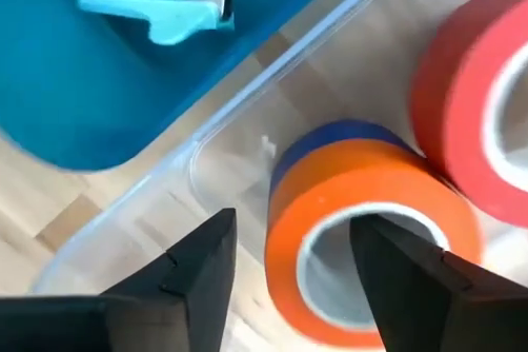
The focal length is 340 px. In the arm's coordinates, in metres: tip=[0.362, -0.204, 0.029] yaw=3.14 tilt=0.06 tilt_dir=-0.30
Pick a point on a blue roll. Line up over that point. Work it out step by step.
Blue roll: at (328, 135)
Spot straight below the gripper: (299, 219)
Error right in the picture ≈ 0.010 m
Error up in the picture ≈ 0.025 m
Picture right, in the arm's axes = (cos(yaw), sin(yaw)) = (cos(3.14), sin(3.14)) = (-1.000, 0.002)
Picture up, in the arm's axes = (-sin(yaw), cos(yaw)) = (-0.002, -1.000)
Move = error right × picture right + error up × picture up = 0.010 × (-1.000, 0.002) + 0.025 × (-0.002, -1.000) = (-0.010, -0.025) m
Target = tip + move = (0.362, -0.204) + (-0.010, -0.025) = (0.352, -0.229) m
Distance to move = √((-0.010)² + (-0.025)²) = 0.027 m
Lined up to begin with (within 0.02 m)? 0.027 ≥ 0.02, so no
